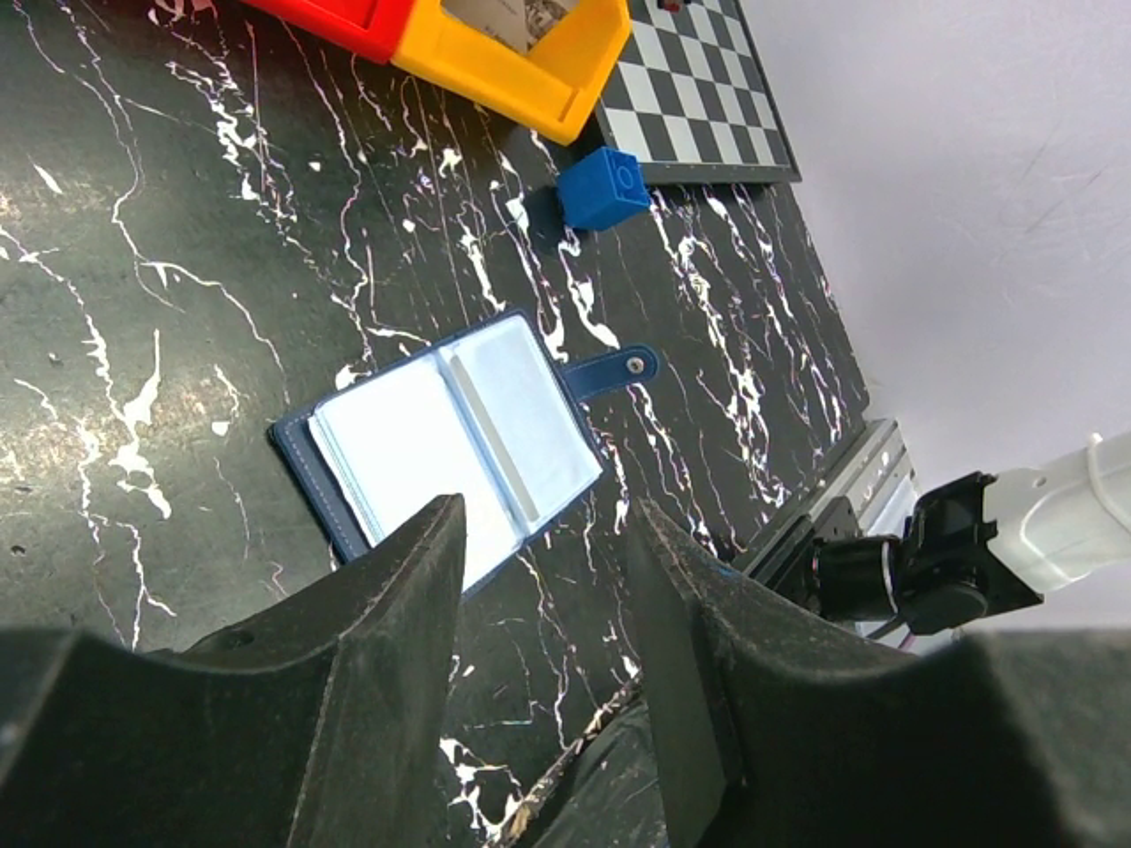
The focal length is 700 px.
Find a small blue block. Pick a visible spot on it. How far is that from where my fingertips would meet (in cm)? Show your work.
Where the fingertips would meet: at (543, 514), depth ≈ 14.9 cm
Small blue block: at (603, 189), depth ≈ 38.8 cm
Forward = object depth - fingertip depth = 38.8 - 14.9 = 23.9 cm
Right of the fingertips ≈ 3.0 cm
Down from the fingertips ≈ -15.3 cm
Straight-line distance = √(forward² + right² + down²) = √(23.9² + 3.0² + (-15.3)²) = 28.5 cm
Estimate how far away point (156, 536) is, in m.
0.222
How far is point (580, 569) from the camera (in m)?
0.359
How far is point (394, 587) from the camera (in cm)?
9.2
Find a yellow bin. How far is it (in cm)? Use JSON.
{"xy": [548, 89], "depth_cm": 35.4}
